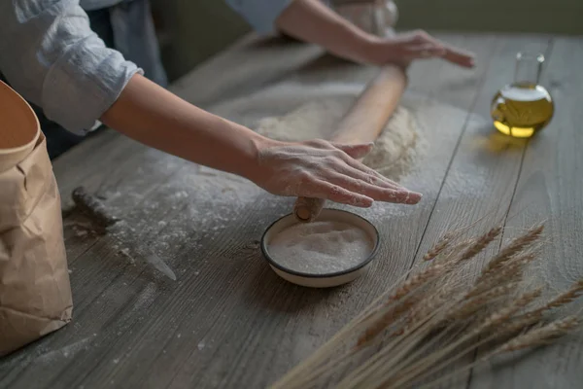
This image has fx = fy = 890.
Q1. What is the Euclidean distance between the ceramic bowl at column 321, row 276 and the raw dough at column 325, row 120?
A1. 18.4 inches

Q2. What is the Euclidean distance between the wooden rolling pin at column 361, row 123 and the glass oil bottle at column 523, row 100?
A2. 10.1 inches

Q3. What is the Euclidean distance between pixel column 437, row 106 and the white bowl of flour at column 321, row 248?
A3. 21.0 inches

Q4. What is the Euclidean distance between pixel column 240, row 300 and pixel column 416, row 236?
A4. 9.8 inches

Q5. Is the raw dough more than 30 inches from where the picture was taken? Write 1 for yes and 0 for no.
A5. 1

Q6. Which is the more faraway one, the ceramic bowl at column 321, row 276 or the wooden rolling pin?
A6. The wooden rolling pin is the farther one.

